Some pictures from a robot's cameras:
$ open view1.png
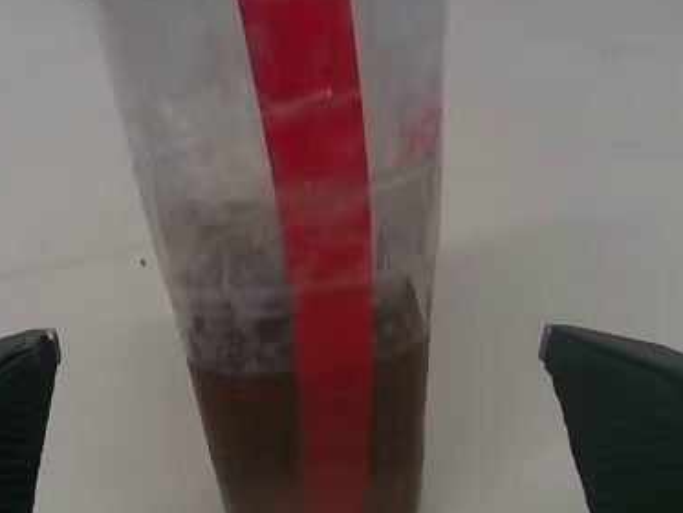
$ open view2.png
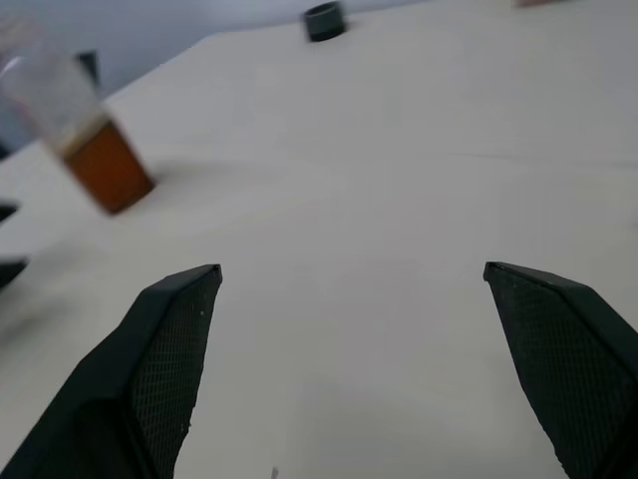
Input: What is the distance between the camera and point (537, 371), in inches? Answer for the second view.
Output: 3.1 in.
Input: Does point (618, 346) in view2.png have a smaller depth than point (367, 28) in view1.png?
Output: Yep.
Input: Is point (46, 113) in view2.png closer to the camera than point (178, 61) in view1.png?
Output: Nope.
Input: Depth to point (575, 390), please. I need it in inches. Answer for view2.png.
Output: 2.7 in.
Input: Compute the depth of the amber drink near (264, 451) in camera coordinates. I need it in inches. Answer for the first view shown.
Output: 5.3 in.
